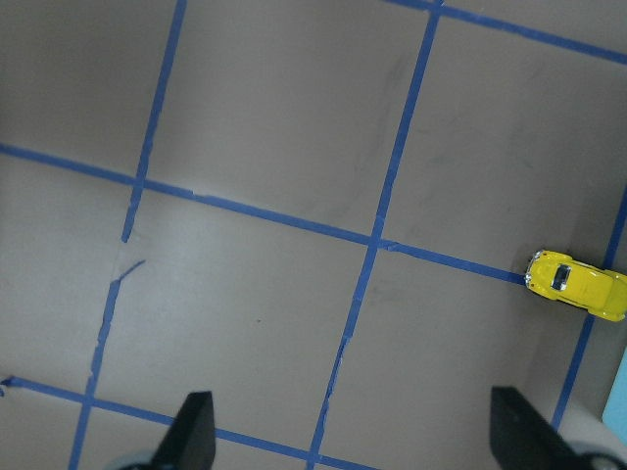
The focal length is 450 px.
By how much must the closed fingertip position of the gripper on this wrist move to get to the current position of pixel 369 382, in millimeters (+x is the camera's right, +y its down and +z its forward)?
(42, 99, 319)

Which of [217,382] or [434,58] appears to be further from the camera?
[217,382]

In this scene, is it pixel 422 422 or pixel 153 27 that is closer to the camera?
pixel 153 27

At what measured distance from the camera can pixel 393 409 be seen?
0.48 meters

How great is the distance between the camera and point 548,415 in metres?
0.48

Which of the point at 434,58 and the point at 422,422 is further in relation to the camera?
the point at 422,422

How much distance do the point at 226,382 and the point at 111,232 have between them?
0.20 m

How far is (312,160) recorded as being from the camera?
0.46 m

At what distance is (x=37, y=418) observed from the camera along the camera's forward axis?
48.4 cm

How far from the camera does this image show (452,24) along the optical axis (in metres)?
0.45

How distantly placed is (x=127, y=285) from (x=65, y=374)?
0.392ft

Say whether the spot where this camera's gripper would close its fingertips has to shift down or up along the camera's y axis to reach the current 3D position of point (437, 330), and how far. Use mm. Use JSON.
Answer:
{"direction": "down", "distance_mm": 43}

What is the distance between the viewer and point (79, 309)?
473 mm

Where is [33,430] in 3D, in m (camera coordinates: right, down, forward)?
(-0.308, 0.214, 0.485)

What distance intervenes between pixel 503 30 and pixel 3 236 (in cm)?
54.9

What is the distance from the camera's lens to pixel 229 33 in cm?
44.8

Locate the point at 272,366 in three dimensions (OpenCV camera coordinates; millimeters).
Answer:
(-49, 142, 478)

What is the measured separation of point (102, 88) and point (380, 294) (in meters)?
0.35

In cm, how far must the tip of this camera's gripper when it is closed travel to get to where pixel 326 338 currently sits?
31.9

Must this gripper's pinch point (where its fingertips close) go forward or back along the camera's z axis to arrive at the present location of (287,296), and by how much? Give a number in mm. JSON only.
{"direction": "forward", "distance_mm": 311}

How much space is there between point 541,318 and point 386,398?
183mm

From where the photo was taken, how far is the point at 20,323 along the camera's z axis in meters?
0.47

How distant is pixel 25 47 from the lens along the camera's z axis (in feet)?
1.48

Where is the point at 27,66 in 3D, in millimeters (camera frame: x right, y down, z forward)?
(-292, -167, 451)

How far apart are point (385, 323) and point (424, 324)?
0.04 metres
